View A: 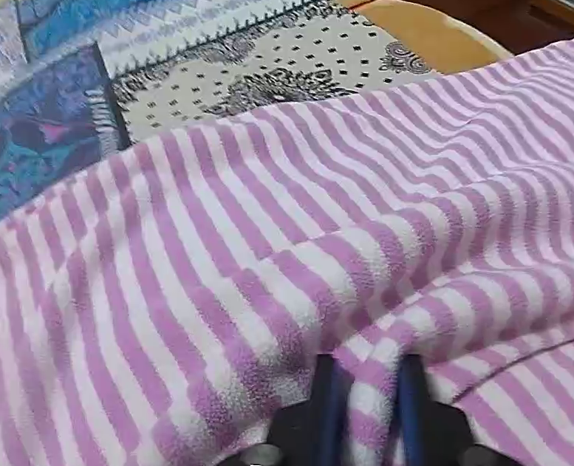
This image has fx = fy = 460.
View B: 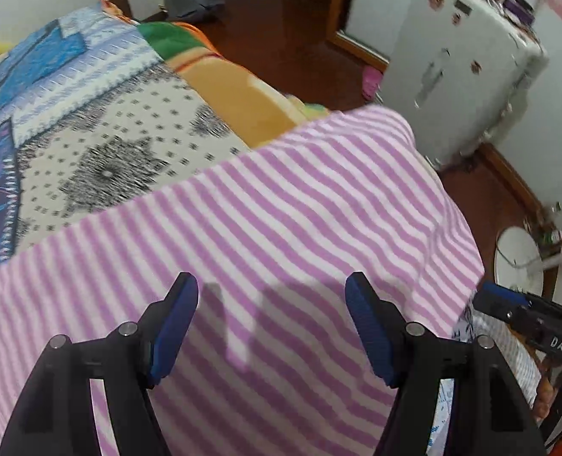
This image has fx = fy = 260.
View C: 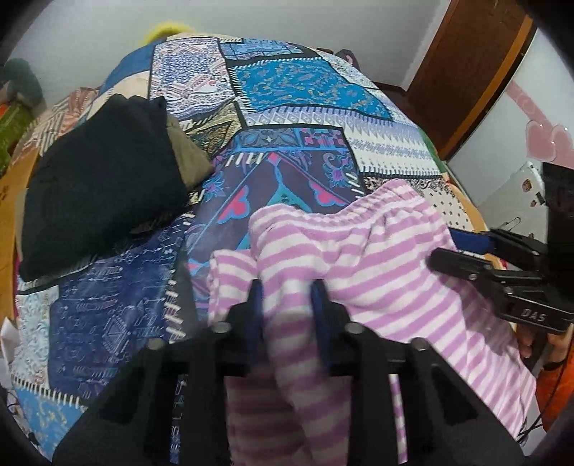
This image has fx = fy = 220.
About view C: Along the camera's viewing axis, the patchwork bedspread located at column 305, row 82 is 33.0 cm out.
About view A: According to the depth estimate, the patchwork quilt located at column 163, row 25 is 41.6 cm from the camera.
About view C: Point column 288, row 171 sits 21.7 cm from the camera.
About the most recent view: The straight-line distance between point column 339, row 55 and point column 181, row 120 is 151.6 cm.
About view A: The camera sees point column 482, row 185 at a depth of 16.0 cm.
